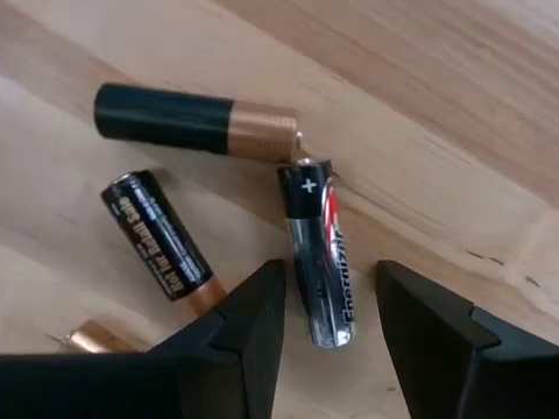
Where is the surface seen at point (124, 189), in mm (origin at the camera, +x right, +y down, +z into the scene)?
(-40, -5, 99)

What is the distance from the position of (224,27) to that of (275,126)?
0.031 m

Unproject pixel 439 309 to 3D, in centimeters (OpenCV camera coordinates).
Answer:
(3.1, 1.9, 7.2)

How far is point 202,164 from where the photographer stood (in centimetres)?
10.8

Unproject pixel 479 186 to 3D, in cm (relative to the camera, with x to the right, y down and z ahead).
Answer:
(5.8, -0.7, 10.7)

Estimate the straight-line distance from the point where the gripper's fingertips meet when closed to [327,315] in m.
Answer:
0.011

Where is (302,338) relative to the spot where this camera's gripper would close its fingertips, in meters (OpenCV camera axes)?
(-0.008, 0.021, 0.008)

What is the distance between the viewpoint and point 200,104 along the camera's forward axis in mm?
95

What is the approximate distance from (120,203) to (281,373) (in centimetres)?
7.0

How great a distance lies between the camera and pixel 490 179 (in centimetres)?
10.7

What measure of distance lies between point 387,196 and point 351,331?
0.132 ft

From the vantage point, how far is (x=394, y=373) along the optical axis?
0.388 feet

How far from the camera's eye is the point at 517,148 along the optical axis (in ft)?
0.344

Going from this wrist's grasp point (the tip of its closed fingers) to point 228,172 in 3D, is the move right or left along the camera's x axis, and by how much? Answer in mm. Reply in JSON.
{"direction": "left", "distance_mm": 30}

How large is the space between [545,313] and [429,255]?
0.140ft

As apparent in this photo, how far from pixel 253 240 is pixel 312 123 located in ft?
0.123

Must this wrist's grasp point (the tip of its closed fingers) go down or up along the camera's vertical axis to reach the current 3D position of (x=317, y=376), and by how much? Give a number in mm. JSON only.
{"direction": "down", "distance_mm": 34}

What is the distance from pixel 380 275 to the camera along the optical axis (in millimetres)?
101

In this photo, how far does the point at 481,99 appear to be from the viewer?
0.103 metres

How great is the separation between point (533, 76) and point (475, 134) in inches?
0.87

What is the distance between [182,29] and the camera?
10.2cm

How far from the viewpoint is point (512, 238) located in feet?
0.359
